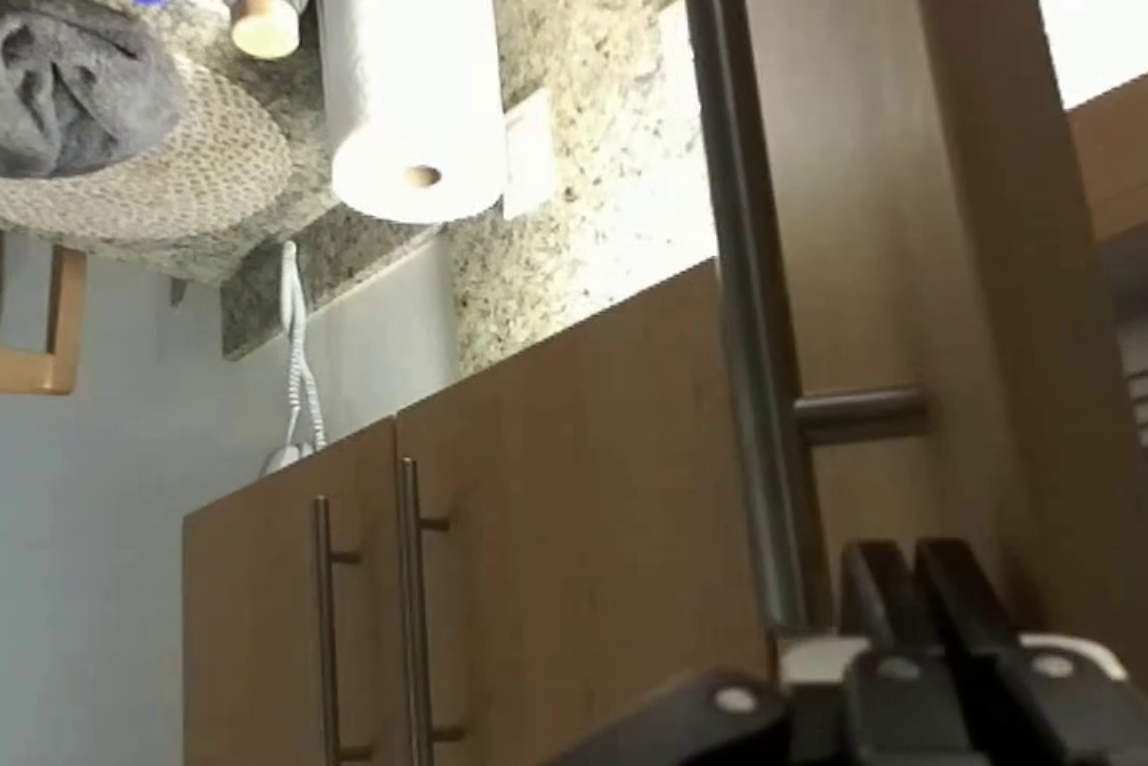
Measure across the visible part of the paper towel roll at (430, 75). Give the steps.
Physical size ≈ 14.8 cm
Edge pixels: (325, 83), (497, 71)
Size in the image = √((497 − 325)² + (83 − 71)²) = 172 px
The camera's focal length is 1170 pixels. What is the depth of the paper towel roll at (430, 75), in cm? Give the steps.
Distance from the camera = focal length × physical size ÷ size in the image = 1170 × 14.8 ÷ 172 = 100.7 cm
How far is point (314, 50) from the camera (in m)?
1.108
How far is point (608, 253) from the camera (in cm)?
107.8
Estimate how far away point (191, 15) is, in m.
1.031
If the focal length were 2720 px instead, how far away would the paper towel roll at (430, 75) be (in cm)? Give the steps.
Distance from the camera = focal length × physical size ÷ size in the image = 2720 × 14.8 ÷ 172 = 234.0 cm
